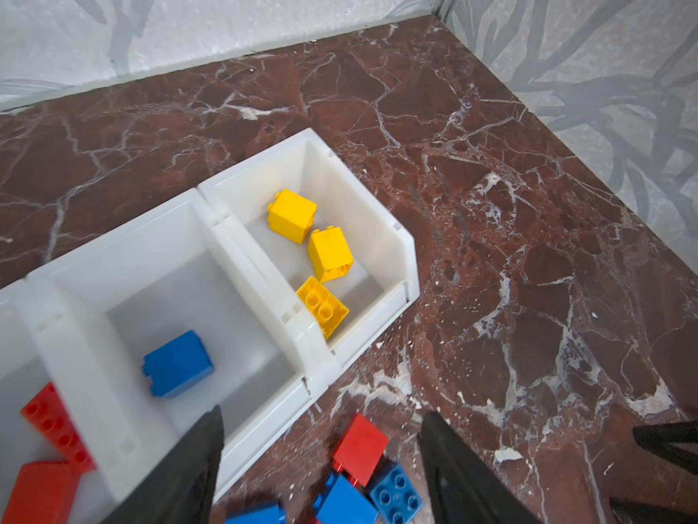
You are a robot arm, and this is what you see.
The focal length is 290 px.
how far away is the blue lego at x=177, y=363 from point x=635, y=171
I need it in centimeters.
Close to 69.3 centimeters.
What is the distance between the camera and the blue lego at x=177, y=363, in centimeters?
Maybe 21.3 centimeters.
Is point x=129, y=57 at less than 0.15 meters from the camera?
Nope.
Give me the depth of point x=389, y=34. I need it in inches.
It's about 20.6 inches away.
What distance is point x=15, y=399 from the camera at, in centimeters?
It's roughly 20.2 centimeters from the lens.
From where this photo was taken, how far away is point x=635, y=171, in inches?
Around 20.4 inches.
